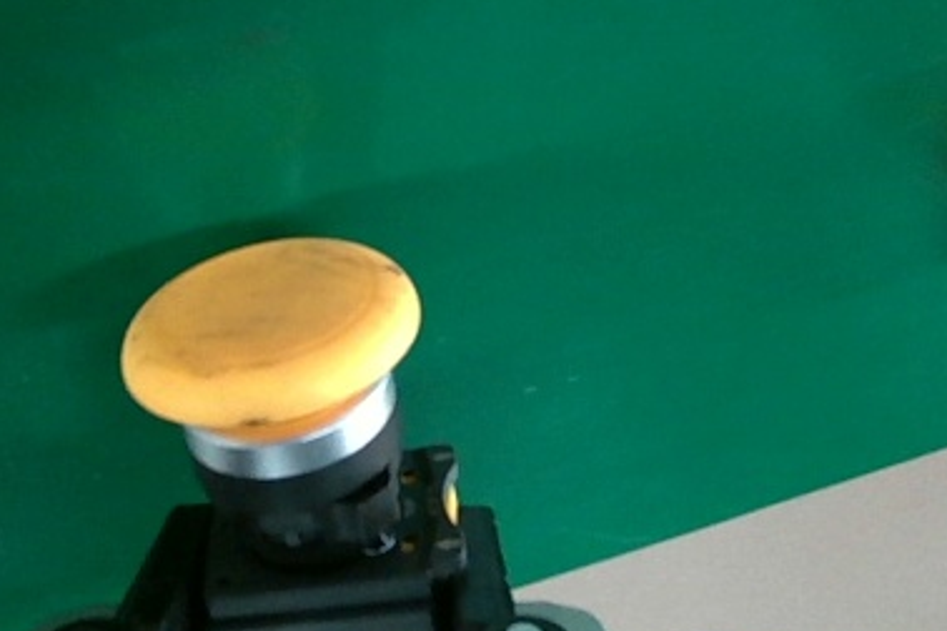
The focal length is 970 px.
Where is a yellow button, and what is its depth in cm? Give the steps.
Position in the image: (271, 334)
Edges: (136, 400), (407, 275)
Span in the image = sqrt((407 - 136)^2 + (400 - 275)^2) = 298 px
Actual span: about 4.0 cm
Distance from the camera = focal length * actual span / span in the image = 970 * 4.0 / 298 = 13.0 cm
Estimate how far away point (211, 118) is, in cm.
14.4
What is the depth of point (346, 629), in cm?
13.0
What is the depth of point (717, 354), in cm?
18.8
